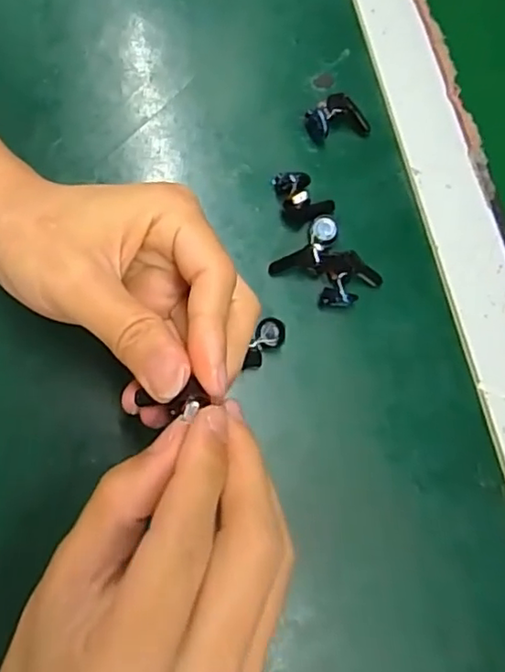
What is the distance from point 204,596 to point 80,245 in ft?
0.41

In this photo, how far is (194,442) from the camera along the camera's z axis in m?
0.20

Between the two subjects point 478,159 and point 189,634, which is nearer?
point 189,634

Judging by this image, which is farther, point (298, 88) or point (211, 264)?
point (298, 88)

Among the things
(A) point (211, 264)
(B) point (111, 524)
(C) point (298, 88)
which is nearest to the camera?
(B) point (111, 524)

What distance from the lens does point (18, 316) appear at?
312 millimetres

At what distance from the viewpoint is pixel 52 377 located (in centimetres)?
31.7

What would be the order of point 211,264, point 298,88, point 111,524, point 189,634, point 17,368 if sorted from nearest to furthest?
point 189,634 → point 111,524 → point 211,264 → point 17,368 → point 298,88

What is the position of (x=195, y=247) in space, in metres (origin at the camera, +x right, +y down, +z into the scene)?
(-0.023, -0.036, 0.226)

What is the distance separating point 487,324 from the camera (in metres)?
0.34

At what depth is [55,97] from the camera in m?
0.33

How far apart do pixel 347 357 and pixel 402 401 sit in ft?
0.11

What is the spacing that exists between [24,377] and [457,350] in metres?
0.23

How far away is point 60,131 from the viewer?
1.059 feet

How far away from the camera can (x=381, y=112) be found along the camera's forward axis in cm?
35.7

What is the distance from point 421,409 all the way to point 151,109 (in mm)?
221

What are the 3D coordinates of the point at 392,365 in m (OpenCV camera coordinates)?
(0.070, 0.011, 0.328)

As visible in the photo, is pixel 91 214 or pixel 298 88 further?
pixel 298 88

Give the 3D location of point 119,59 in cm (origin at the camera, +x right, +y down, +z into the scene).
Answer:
(-8.1, -17.0, 33.7)

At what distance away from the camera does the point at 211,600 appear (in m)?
0.18

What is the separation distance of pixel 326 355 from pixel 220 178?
0.371 ft

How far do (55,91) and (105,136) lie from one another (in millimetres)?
45

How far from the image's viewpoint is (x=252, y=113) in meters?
0.34
